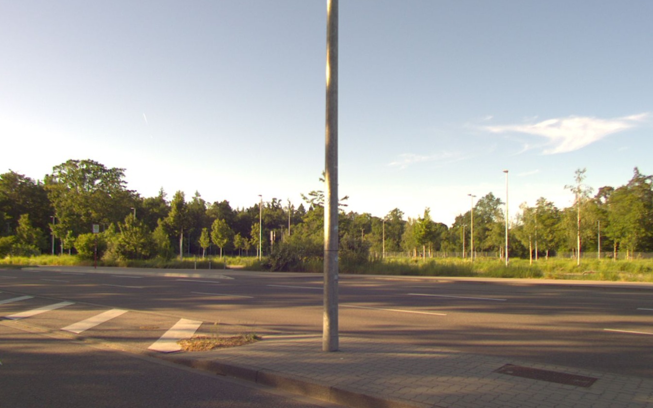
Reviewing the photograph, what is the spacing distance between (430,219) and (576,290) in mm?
30894

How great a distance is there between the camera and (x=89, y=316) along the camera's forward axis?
10350 mm

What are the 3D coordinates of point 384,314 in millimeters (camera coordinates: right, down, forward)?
(1254, 2347, 10598)

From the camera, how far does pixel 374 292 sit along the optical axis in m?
16.1

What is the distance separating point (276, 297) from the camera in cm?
1433

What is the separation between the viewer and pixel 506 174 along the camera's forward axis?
43.8m

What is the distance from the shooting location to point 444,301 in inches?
519

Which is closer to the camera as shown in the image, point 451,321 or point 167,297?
point 451,321

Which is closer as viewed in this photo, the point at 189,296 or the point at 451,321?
the point at 451,321

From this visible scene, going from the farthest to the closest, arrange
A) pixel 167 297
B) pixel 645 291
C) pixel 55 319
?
pixel 645 291, pixel 167 297, pixel 55 319

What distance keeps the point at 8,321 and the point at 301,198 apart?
22.4m

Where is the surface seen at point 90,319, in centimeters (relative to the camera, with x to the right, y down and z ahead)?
(-498, 236, 985)

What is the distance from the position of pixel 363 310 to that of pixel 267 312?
7.34 feet

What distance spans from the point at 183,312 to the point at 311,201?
2103cm

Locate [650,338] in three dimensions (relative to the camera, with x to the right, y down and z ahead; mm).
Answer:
(4961, 2013, 7684)

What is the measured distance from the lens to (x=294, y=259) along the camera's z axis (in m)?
31.5

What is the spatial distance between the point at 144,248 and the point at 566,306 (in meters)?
37.4

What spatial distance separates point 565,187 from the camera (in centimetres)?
4033

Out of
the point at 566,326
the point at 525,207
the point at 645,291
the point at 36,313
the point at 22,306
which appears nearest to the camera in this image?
the point at 566,326

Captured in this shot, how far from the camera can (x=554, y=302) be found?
12790mm

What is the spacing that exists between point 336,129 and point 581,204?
130ft

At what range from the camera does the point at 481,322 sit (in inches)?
371

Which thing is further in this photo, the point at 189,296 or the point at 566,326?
the point at 189,296
